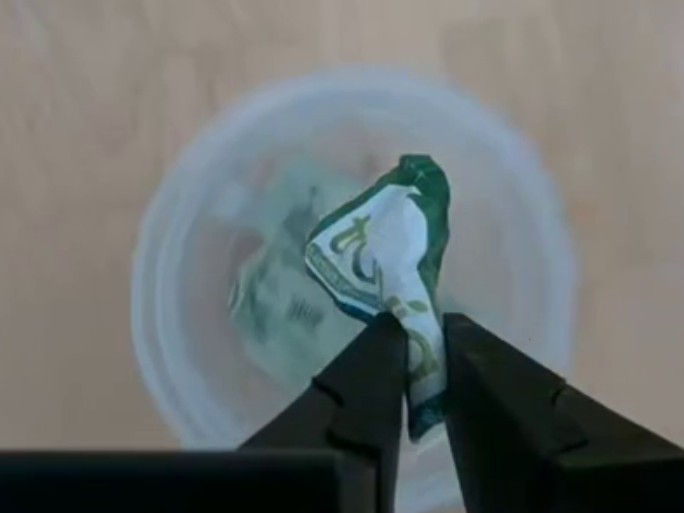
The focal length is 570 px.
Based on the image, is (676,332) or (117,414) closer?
(117,414)

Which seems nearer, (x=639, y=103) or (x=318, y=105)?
(x=318, y=105)

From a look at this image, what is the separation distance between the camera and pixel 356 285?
4.30 inches

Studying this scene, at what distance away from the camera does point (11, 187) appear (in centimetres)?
16.2

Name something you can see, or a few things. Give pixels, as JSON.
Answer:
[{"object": "clear round bowl", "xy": [180, 299]}]

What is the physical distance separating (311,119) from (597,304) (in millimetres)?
123

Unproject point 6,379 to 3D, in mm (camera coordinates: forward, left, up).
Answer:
(162, 94, -34)

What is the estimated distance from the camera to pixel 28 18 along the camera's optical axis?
6.40 inches

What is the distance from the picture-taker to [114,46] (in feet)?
0.550

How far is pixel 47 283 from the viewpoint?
164mm

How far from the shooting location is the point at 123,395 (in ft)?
0.552

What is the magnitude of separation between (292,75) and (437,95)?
5.0 centimetres

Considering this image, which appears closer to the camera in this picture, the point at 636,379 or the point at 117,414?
the point at 117,414

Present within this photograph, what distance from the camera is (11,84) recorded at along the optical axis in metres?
0.162

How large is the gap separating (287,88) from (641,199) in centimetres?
13.8

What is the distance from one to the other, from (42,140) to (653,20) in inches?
8.68

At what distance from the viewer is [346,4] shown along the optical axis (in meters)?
0.183

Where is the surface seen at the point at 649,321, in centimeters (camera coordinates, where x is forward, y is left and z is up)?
(20.8, -11.7, -2.5)
